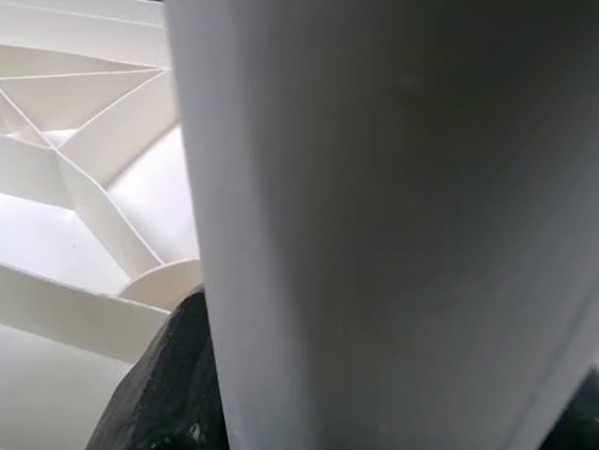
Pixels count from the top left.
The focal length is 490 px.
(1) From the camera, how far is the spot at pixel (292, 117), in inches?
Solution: Roughly 1.9 in.
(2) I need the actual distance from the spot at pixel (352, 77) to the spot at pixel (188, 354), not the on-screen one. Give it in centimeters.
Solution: Close to 4.0 cm.
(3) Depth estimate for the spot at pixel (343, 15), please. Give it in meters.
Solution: Roughly 0.045 m.
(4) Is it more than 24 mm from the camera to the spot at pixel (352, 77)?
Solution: yes
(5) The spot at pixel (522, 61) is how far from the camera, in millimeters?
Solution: The depth is 44 mm.
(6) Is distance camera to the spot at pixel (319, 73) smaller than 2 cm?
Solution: no
